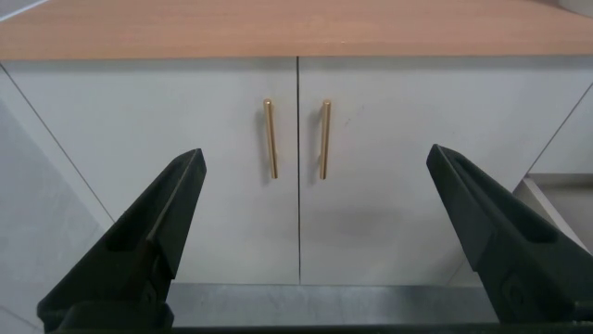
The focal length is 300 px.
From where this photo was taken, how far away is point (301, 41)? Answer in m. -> about 0.339 m
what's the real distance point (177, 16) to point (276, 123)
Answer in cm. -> about 18.5 cm
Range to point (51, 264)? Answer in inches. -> about 20.5 in
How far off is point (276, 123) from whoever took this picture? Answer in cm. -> about 42.7 cm
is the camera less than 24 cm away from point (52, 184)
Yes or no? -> no
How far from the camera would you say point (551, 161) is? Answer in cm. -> about 48.8 cm
